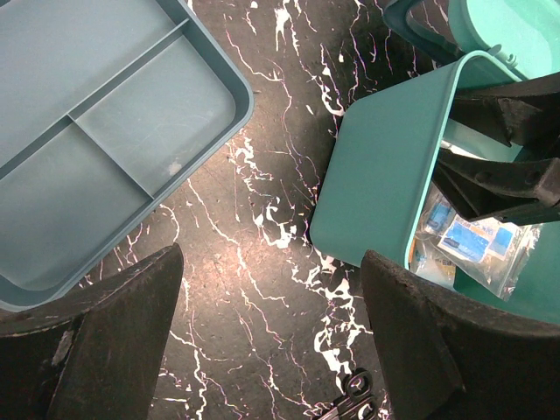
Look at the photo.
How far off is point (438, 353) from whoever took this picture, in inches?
3.1 in.
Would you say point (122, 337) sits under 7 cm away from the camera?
Nope.
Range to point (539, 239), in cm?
32.6 cm.
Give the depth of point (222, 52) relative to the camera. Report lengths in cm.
24.1 cm.
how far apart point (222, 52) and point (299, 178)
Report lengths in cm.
12.0 cm.
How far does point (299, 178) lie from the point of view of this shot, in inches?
12.0 in.
